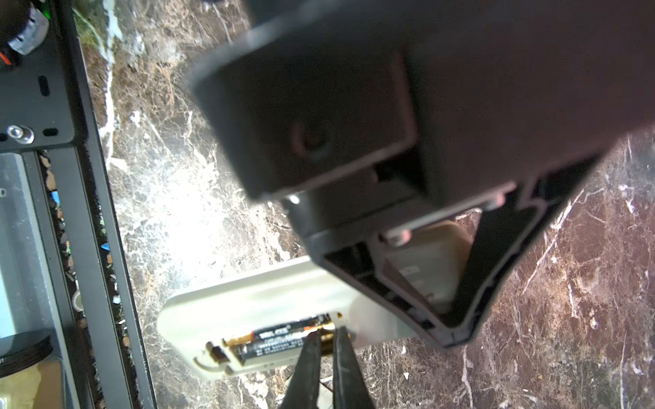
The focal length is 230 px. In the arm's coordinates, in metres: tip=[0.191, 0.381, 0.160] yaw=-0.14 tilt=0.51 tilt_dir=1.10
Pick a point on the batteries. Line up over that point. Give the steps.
Batteries: at (280, 338)
Spot straight below the gripper: (322, 343)
Gap right in the picture ~ -0.017 m
Gap up in the picture ~ 0.002 m
Picture right, in the arm's axes = (cos(yaw), sin(yaw)) = (cos(-0.14), sin(-0.14)) = (0.990, -0.140)
Picture up, in the arm's axes = (-sin(yaw), cos(yaw)) = (0.140, 0.990)
Move = gap right * picture right + gap up * picture up = -0.017 * (0.990, -0.140) + 0.002 * (0.140, 0.990) = (-0.017, 0.004) m
Goal = tip + move = (0.191, 0.381) + (-0.017, 0.004) = (0.174, 0.385) m
Distance to move = sqrt((-0.017)**2 + 0.004**2) = 0.017 m
Lined up already (within 0.02 m)? 0.017 < 0.02, so yes
